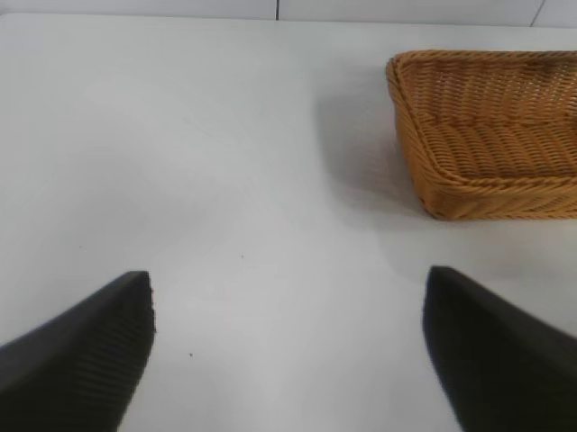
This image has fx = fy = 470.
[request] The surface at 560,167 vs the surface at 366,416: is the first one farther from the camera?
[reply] Yes.
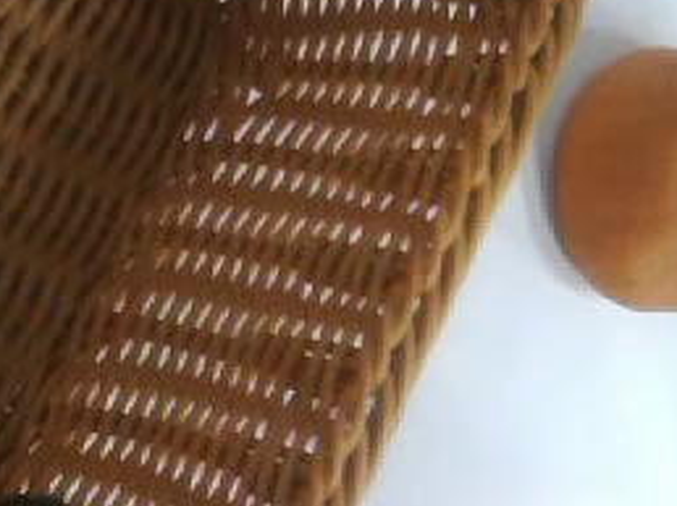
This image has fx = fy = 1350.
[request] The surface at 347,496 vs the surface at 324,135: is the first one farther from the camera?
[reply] No.
